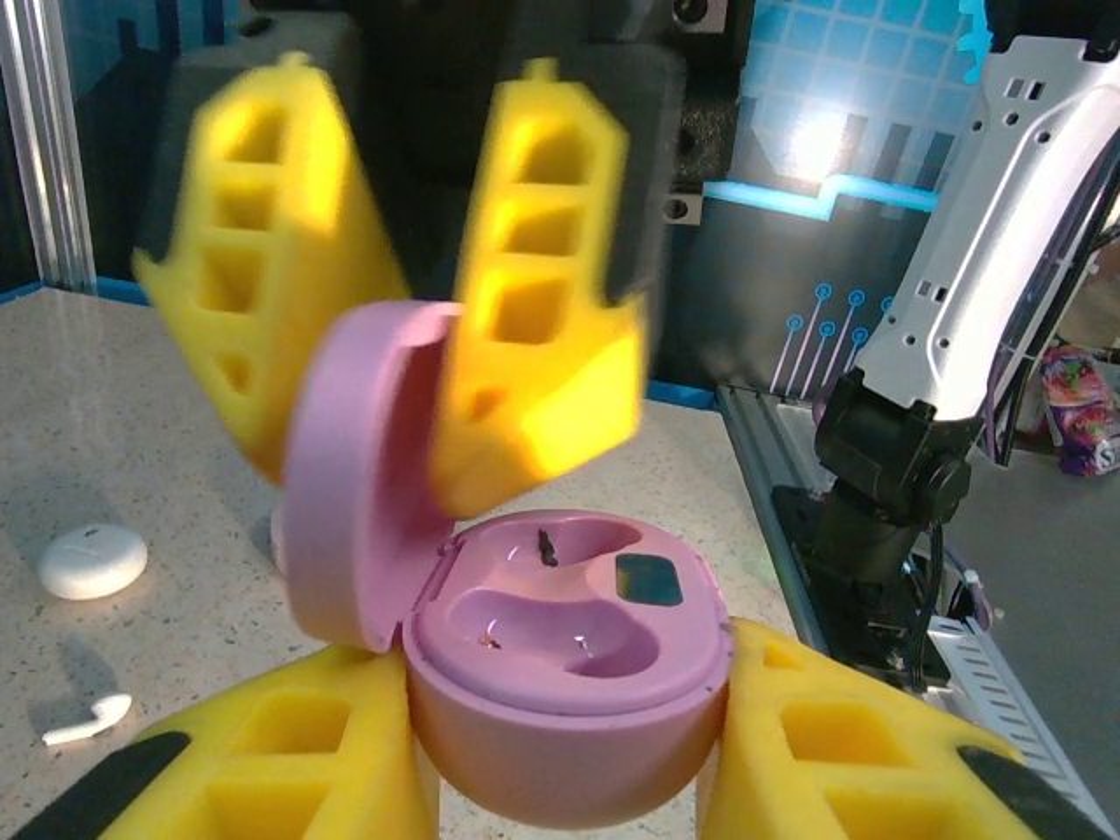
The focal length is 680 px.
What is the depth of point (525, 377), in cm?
8.9
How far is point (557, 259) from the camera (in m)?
0.092
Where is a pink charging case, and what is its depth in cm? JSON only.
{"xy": [566, 634], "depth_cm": 8.4}
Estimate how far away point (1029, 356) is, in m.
0.674
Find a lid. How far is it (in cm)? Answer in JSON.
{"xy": [368, 394], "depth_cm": 7.0}
